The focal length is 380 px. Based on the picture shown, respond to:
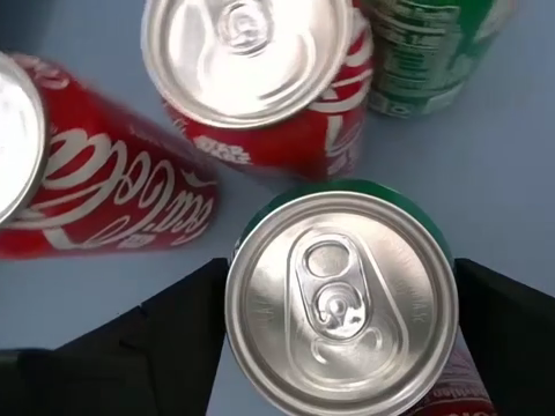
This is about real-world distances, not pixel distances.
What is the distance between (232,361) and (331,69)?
17.4 cm

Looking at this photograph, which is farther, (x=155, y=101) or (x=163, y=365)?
(x=155, y=101)

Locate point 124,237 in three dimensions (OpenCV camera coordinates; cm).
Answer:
(-5.5, 1.1, 14.0)

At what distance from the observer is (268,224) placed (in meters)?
0.094

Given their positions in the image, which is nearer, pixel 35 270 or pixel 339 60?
pixel 339 60

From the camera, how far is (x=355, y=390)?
8.9cm

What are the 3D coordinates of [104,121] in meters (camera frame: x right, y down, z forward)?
(-0.051, -0.025, 0.115)

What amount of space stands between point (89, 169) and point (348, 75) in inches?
2.99

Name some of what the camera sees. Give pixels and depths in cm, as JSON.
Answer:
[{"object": "green can", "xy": [338, 304], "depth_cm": 9.0}]

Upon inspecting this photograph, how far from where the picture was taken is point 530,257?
192mm

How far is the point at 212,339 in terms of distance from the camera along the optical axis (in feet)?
0.289

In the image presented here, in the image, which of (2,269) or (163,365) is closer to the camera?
(163,365)

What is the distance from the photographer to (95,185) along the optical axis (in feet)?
0.369

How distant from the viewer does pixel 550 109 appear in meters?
0.196

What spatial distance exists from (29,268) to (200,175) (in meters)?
0.136

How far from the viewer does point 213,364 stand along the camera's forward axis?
0.294 feet

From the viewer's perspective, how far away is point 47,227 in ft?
0.356

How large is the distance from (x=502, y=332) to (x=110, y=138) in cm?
11.6
